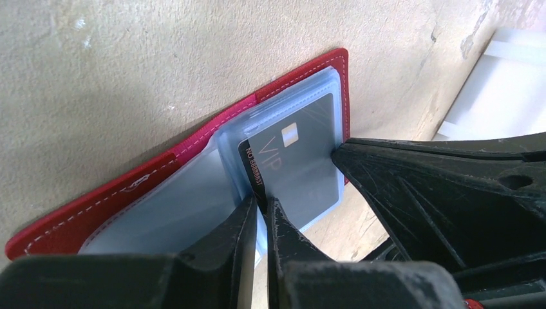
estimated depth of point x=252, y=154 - 0.126 metres
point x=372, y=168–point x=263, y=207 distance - 0.060 metres
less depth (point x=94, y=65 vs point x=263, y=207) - point x=94, y=65
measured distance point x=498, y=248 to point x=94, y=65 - 0.163 metres
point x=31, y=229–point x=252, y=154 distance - 0.081 metres
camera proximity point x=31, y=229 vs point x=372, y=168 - point x=31, y=229
